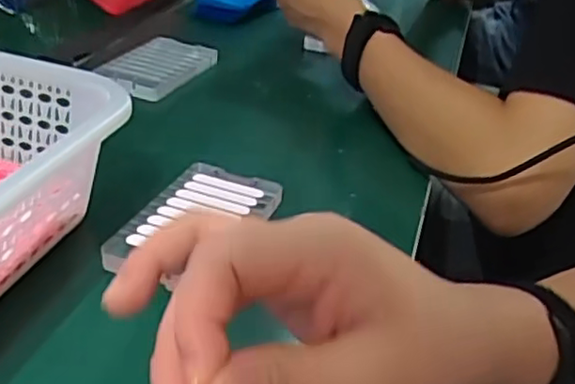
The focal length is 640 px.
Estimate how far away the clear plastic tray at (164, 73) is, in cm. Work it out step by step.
Edges: (95, 71), (217, 51)
Physical size ≈ 11.8 cm
Apparent size = √((217 - 95)² + (71 - 51)²) = 124 px
Depth = focal length · physical size / apparent size = 640 · 11.8 / 124 = 60.9 cm
